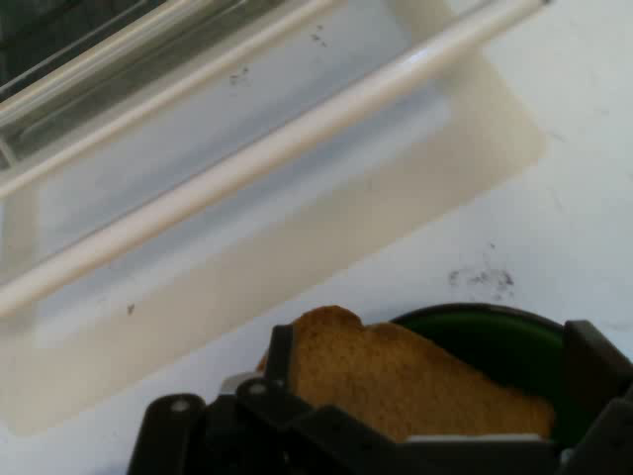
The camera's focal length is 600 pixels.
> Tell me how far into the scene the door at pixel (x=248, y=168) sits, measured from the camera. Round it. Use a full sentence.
The distance between the lens and the door at pixel (x=248, y=168) is 29 cm.
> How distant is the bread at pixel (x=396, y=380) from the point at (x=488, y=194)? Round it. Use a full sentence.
The distance from the point at (x=488, y=194) to the bread at pixel (x=396, y=380) is 16 cm.
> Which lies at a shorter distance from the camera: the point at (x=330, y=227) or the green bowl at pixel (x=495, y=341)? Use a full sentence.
Between the point at (x=330, y=227) and the green bowl at pixel (x=495, y=341), the one closer to the camera is the green bowl at pixel (x=495, y=341).
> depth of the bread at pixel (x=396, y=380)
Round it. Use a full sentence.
Relative to the camera, the bread at pixel (x=396, y=380) sits at a depth of 25 cm.
